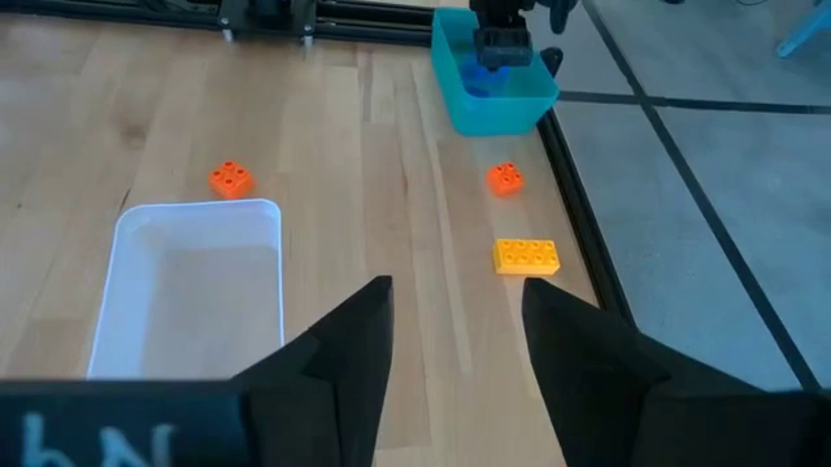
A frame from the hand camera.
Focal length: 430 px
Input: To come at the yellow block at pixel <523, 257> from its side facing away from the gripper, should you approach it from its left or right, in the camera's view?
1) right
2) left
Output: 1
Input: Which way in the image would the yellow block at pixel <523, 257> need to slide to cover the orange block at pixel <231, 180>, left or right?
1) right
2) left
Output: 2
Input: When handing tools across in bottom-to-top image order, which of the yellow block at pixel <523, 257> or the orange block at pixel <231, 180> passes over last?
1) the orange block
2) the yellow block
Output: 1
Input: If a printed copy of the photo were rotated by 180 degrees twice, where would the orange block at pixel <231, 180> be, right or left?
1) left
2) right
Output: 1
